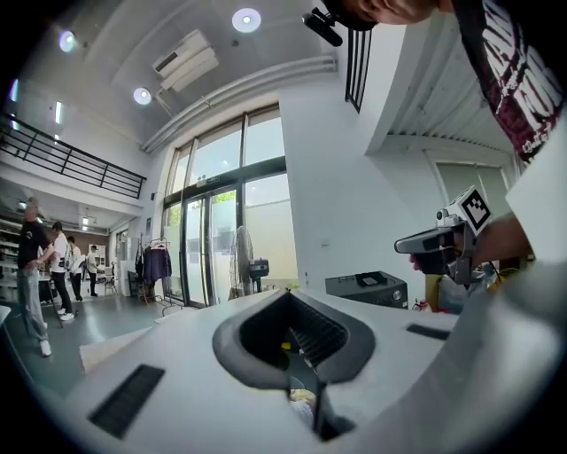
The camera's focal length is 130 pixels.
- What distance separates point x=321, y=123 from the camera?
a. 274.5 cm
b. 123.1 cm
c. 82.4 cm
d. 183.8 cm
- d
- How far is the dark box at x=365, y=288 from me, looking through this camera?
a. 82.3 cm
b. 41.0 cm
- a
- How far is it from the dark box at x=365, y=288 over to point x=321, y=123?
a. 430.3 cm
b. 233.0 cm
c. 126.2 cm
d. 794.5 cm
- b
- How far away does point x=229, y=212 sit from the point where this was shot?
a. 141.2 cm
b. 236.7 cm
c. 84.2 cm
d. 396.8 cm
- b
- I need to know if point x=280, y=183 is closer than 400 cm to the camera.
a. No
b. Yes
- b
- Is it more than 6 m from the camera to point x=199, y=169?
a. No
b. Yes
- a
